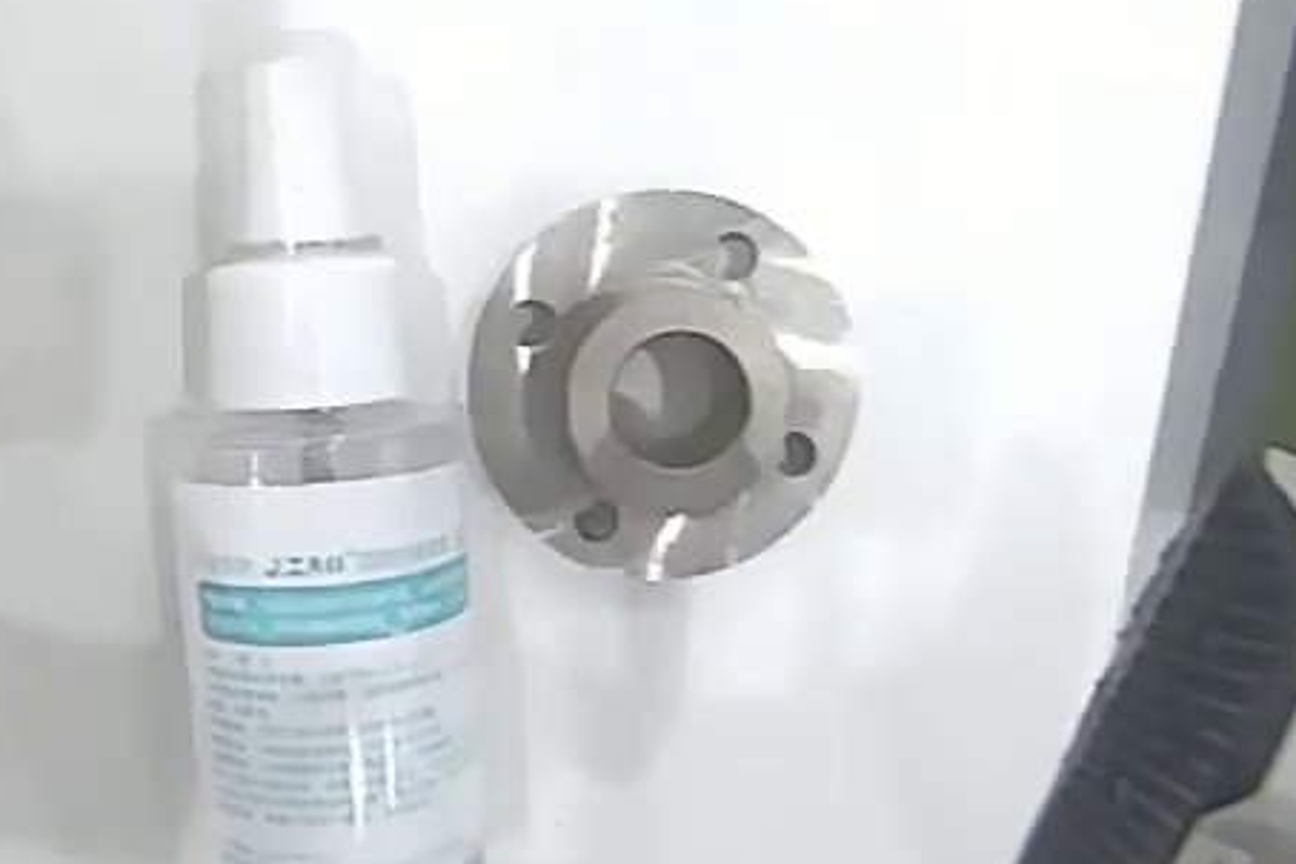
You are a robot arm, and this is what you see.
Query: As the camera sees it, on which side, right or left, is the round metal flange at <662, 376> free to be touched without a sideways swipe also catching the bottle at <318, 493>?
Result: right
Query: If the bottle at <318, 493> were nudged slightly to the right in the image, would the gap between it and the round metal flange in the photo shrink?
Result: yes
